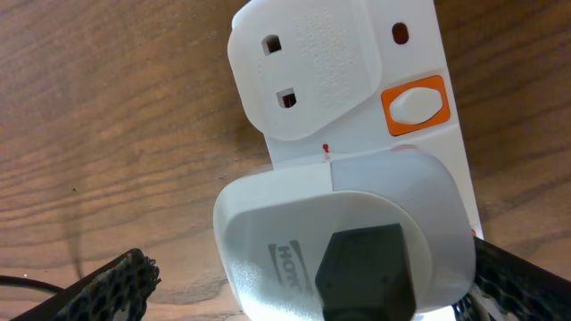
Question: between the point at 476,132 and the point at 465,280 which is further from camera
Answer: The point at 476,132

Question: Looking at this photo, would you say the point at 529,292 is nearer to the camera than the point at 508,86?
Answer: Yes

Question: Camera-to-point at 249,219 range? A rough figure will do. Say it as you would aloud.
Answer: Eight centimetres

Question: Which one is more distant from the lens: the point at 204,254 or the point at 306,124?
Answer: The point at 204,254

